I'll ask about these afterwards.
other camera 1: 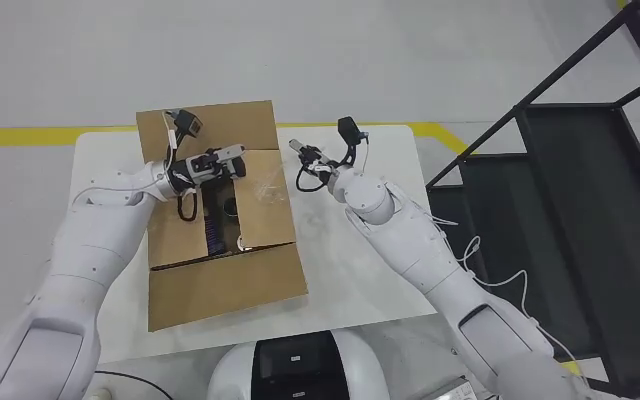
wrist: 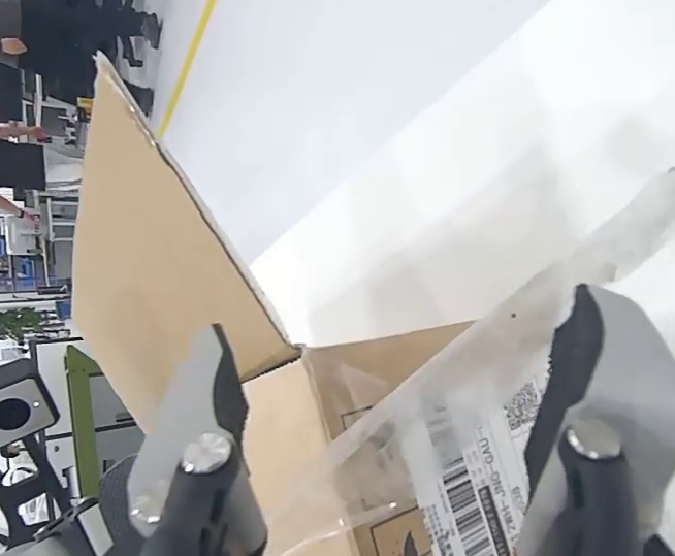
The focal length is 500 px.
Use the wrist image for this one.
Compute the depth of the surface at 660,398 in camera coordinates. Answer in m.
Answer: Maybe 0.07 metres.
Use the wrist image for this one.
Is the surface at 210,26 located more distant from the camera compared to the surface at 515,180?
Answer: yep
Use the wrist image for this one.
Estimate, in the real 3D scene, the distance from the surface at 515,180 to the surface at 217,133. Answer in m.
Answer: Somewhere around 2.57 metres.
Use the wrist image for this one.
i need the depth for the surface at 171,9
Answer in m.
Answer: It's about 3.24 metres away.
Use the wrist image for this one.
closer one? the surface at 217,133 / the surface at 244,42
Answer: The surface at 244,42 is in front.
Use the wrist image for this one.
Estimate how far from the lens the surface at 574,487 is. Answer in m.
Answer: About 0.07 metres.
